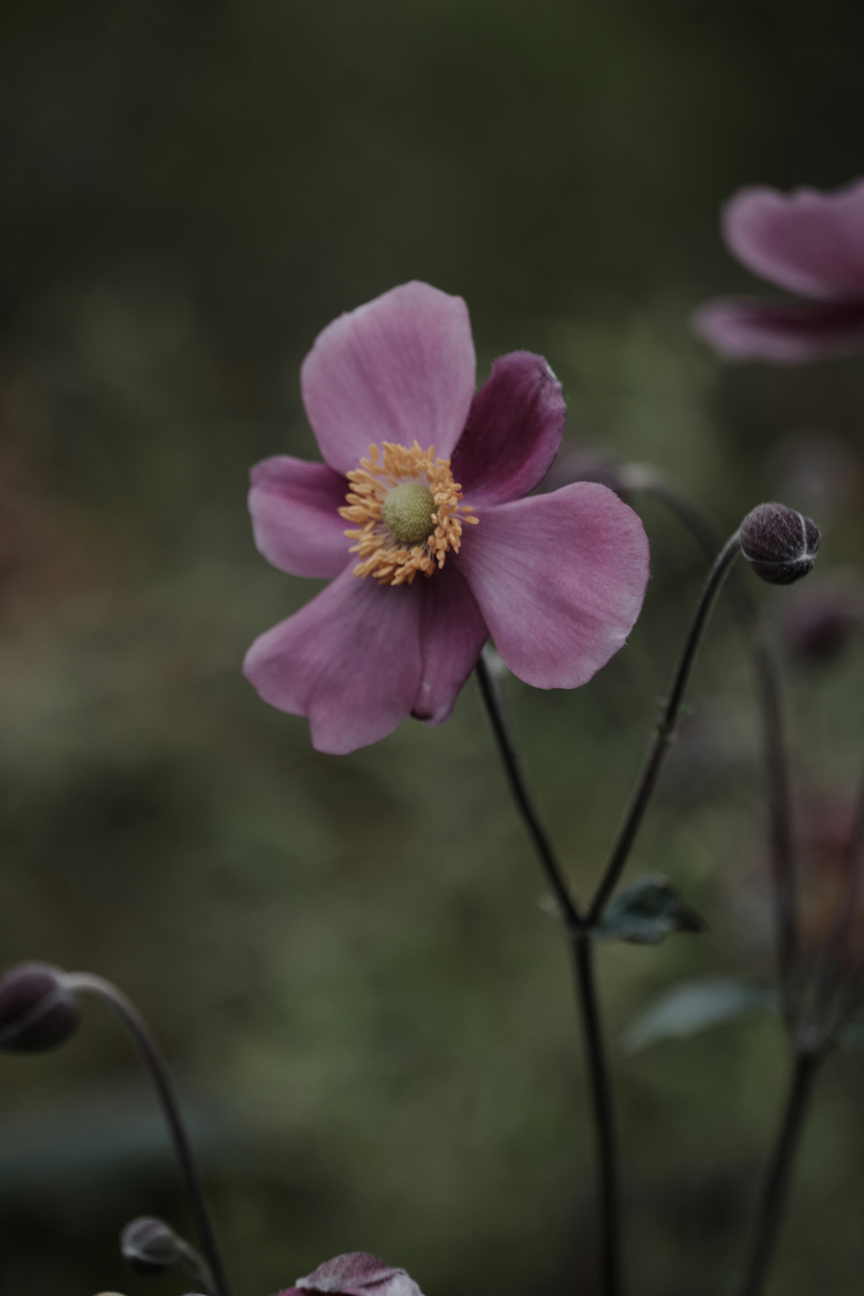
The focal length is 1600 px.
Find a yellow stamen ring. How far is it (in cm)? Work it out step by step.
Position in the image: (403, 513)
Opposite edges: (395, 583), (415, 441)
Size in pixels = sqrt((415 - 395)^2 + (583 - 441)^2) = 143 px
Real size: about 2.0 cm
Distance from the camera = focal length * real size / size in pixels = 1600 * 2.0 / 143 = 22.4 cm
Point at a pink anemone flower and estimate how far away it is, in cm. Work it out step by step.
Position in the image: (430, 528)
Opposite edges: (426, 287), (434, 722)
Size in pixels = sqrt((434 - 426)^2 + (722 - 287)^2) = 435 px
Real size: about 6.0 cm
Distance from the camera = focal length * real size / size in pixels = 1600 * 6.0 / 435 = 22.1 cm
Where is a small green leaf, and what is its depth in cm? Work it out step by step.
Position in the image: (697, 1010)
Opposite edges: (624, 1033), (772, 990)
Size in pixels = sqrt((772 - 624)^2 + (1033 - 990)^2) = 154 px
Real size: about 2.7 cm
Distance from the camera = focal length * real size / size in pixels = 1600 * 2.7 / 154 = 28.1 cm
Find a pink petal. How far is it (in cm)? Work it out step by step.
Position in the image: (559, 581)
Opposite edges: (545, 687), (569, 488)
Size in pixels = sqrt((569 - 545)^2 + (687 - 488)^2) = 200 px
Real size: about 2.6 cm
Distance from the camera = focal length * real size / size in pixels = 1600 * 2.6 / 200 = 20.8 cm
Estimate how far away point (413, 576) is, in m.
0.221
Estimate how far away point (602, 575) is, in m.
0.202
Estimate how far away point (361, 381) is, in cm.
22.2
